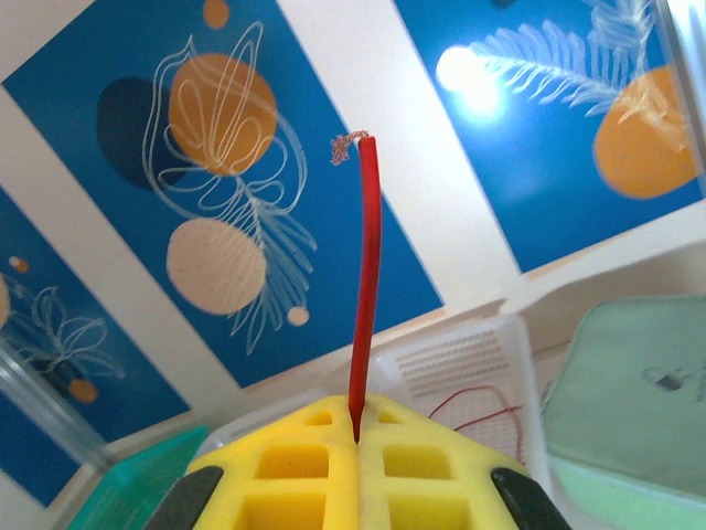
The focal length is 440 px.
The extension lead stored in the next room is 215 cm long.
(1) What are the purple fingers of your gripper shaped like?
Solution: They're yellow, with rectangular openings.
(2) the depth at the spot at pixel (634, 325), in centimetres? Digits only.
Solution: 50.1
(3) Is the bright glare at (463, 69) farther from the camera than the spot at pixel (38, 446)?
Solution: No
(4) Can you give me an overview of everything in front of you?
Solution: My yellow gripper fingers are holding a red wire upright, with bare copper strands frayed at its tip. Behind it are a whitish plastic basket with thin red wire in it, a teal container on the left and a pale green one on the right. The background has blue panels decorated with white line-drawn plants and orange, beige and dark round shapes.
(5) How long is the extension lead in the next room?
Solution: The extension lead in the next room is 215 cm long.
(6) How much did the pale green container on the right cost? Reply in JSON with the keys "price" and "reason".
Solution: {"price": null, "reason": "The photo doesn't show what the container cost."}
